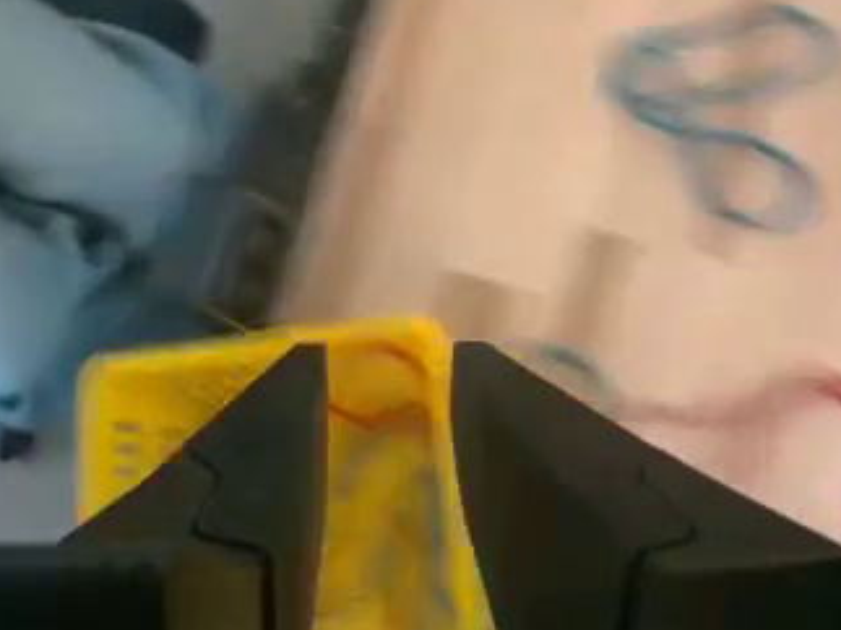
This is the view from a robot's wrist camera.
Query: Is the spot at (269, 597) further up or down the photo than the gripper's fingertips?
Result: down
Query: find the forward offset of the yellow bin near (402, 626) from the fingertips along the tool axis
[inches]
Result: 4.2
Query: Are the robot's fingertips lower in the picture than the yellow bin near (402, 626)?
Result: no
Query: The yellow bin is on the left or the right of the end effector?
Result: right
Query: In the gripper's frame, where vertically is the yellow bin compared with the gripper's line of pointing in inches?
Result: down: 6.0
